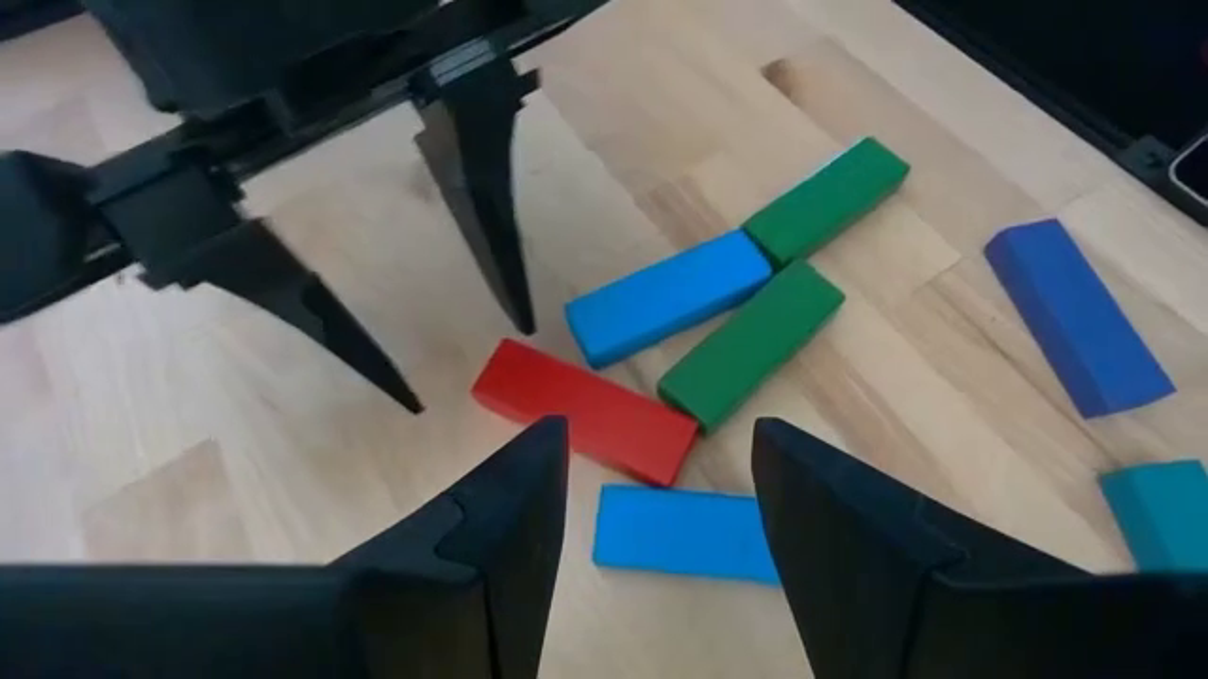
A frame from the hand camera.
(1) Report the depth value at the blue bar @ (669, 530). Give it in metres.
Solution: Approximately 0.188 m.
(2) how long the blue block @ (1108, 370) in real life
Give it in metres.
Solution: I'd put the blue block @ (1108, 370) at 0.075 m.
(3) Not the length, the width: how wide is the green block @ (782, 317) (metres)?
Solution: Somewhere near 0.024 m.
